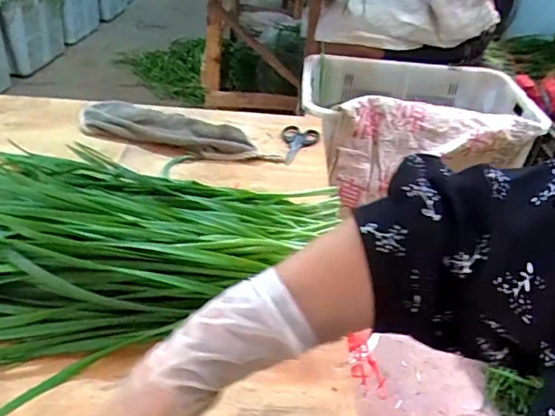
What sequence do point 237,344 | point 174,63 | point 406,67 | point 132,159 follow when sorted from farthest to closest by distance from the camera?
point 174,63 > point 406,67 > point 132,159 > point 237,344

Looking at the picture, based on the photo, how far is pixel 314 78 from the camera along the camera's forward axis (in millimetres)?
1664

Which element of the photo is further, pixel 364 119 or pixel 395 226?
pixel 364 119

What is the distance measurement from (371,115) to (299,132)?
495 mm

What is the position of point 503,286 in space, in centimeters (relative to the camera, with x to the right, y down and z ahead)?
(12.0, 4.2, 25.4)

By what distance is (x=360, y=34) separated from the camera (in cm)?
180.7

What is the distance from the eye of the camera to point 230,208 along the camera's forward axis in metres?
0.54

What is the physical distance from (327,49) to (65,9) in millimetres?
1573

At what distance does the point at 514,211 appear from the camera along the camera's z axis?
258mm

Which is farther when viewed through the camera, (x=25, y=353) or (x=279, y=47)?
(x=279, y=47)

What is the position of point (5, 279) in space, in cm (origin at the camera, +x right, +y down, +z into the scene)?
(-25.3, 6.7, 45.5)

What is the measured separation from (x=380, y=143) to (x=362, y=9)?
796 mm

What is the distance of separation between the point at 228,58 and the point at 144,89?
43.3cm

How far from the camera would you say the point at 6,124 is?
773mm

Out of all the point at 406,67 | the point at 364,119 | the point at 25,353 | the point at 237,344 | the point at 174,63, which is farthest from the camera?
the point at 174,63

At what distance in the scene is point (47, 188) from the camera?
1.819ft

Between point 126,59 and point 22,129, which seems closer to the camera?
point 22,129

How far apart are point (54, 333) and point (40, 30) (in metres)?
2.30

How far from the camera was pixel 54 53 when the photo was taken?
2.50m

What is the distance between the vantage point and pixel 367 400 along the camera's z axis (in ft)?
3.31

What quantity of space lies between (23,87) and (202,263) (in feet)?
7.38

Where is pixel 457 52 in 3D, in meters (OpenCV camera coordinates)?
(0.762, -0.657, 2.024)

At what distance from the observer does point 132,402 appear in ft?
0.88
